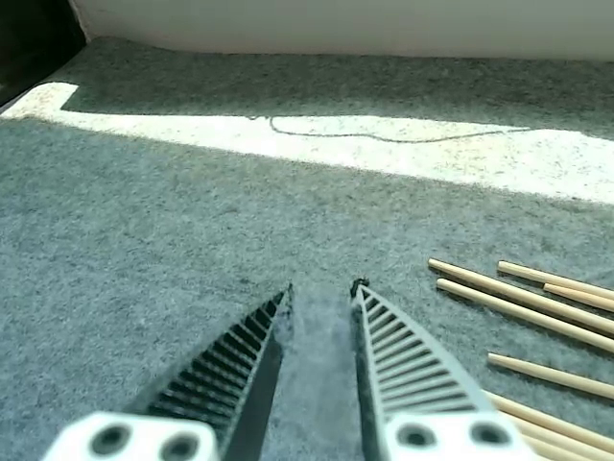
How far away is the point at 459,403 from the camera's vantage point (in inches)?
3.33

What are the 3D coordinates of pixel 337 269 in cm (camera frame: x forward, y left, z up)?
(25.7, -1.8, -2.3)

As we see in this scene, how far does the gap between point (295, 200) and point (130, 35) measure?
37.1 centimetres

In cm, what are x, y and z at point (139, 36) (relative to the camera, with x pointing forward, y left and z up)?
(52.4, 20.1, 23.3)

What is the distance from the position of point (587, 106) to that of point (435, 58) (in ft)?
0.470

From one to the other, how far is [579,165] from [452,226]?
10.5 centimetres

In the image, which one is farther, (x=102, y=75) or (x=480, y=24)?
(x=102, y=75)

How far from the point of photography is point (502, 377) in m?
0.202

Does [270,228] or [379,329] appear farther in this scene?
[270,228]

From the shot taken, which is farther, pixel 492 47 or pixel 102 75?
pixel 102 75

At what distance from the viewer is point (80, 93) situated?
461mm

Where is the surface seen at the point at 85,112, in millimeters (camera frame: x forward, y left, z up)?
(430, 219, 116)

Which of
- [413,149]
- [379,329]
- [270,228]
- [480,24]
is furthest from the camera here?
[480,24]

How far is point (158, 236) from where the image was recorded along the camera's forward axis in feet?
0.973

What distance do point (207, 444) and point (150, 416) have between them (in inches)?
0.68

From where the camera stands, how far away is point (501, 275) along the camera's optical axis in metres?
0.240

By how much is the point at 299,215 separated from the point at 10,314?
189 millimetres

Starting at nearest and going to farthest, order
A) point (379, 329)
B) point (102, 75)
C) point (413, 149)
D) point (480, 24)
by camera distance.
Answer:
point (379, 329) → point (413, 149) → point (480, 24) → point (102, 75)

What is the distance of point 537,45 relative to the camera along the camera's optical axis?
389mm

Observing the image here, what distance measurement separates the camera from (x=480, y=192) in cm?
28.7

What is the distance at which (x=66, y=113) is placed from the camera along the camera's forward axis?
0.433 metres

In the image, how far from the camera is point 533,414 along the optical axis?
0.185 metres

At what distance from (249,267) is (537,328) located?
16.0 cm
